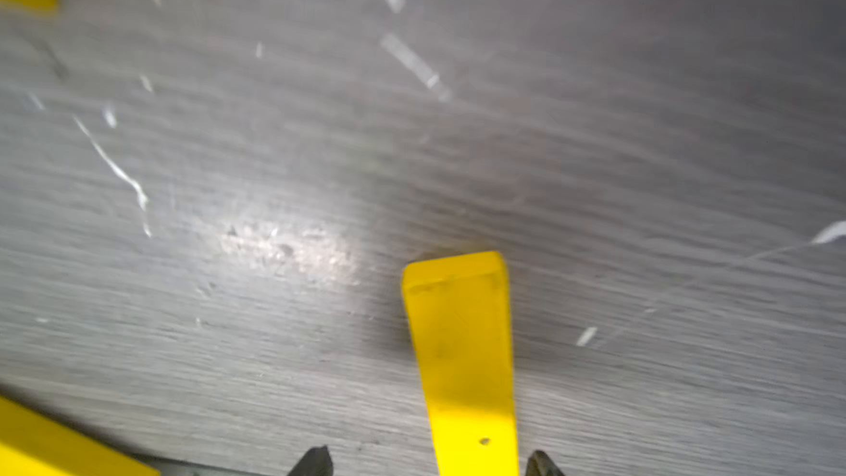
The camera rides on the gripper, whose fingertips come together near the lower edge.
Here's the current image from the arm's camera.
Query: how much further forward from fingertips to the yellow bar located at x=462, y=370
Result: The yellow bar located at x=462, y=370: 0.014 m.
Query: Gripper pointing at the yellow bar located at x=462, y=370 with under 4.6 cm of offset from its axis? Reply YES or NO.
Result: YES.
